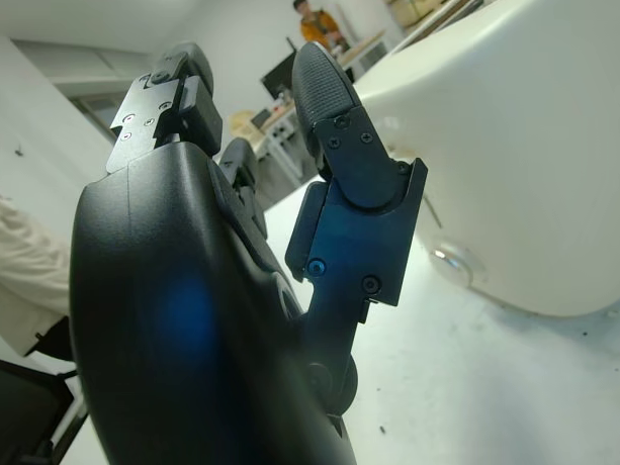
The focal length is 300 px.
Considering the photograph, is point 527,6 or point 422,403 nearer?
point 527,6

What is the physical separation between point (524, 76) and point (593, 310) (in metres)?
0.111

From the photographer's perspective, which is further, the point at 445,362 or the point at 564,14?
the point at 445,362

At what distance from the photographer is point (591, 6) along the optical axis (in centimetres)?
9.2

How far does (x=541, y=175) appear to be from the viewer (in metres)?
0.111

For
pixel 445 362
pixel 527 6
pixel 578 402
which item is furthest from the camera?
pixel 445 362

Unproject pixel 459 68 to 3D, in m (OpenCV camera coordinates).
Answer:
(0.049, -0.054, 0.098)

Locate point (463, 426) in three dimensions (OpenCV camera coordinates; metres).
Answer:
(0.073, 0.091, 0.146)

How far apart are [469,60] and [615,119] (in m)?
0.063

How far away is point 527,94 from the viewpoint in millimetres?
99

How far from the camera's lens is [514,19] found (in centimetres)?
9.1

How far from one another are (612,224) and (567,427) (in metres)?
0.083

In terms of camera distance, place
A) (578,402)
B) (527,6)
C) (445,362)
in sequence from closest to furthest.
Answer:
(527,6)
(578,402)
(445,362)

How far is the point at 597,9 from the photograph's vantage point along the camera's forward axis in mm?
93

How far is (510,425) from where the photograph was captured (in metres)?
0.134

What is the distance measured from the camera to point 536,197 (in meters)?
0.116

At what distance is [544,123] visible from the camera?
0.340ft

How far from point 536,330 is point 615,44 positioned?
0.127 metres

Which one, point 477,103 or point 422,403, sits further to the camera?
point 422,403

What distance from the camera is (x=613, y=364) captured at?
0.409ft

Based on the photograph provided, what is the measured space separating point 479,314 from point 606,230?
7.8 cm

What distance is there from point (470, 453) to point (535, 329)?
0.223 ft

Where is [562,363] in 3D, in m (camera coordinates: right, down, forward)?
(0.113, 0.059, 0.138)
